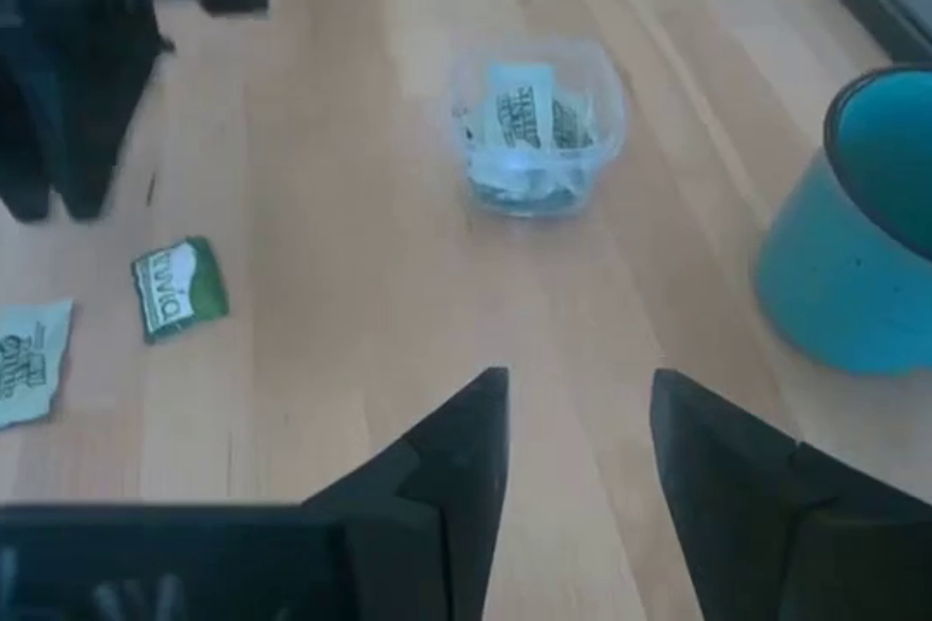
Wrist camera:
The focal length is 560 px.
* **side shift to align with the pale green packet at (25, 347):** 24 cm to the left
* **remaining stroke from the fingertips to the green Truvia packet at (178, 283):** 16 cm
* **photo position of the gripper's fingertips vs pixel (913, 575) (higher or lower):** higher
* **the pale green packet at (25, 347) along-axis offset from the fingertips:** 13 cm
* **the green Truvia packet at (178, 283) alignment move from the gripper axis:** 18 cm to the left; 3 cm down
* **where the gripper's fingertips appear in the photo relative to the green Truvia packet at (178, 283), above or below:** below
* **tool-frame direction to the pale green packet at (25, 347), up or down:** down
